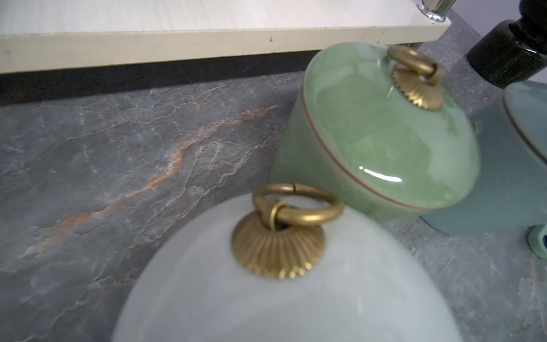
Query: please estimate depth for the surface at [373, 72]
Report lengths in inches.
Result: 2.9 inches
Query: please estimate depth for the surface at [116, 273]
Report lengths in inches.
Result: 4.0 inches
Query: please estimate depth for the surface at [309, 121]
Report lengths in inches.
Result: 2.8 inches
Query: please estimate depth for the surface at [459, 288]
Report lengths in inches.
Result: 5.7 inches
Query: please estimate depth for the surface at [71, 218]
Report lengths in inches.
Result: 4.2 inches
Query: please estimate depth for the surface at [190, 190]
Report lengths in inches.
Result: 5.1 inches
